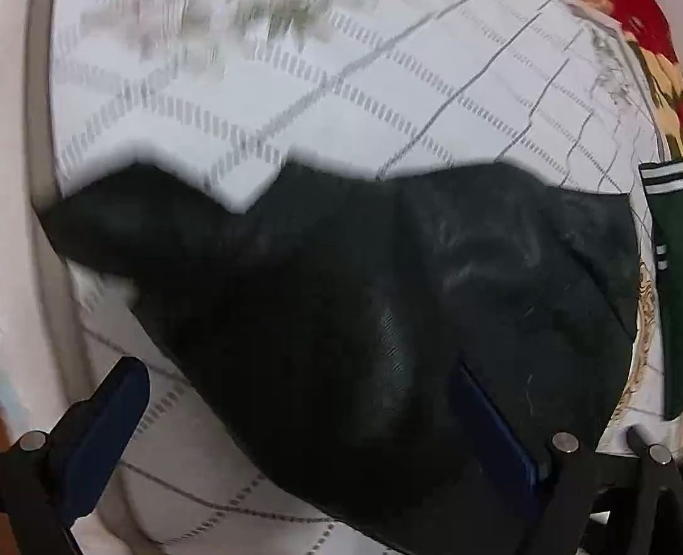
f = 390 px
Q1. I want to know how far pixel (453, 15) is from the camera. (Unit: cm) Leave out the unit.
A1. 23.0

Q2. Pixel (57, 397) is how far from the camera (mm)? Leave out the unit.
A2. 128

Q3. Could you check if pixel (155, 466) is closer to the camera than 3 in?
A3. nope

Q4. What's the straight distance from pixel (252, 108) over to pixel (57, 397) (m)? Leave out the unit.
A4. 0.163

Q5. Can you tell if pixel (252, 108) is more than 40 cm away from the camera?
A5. nope

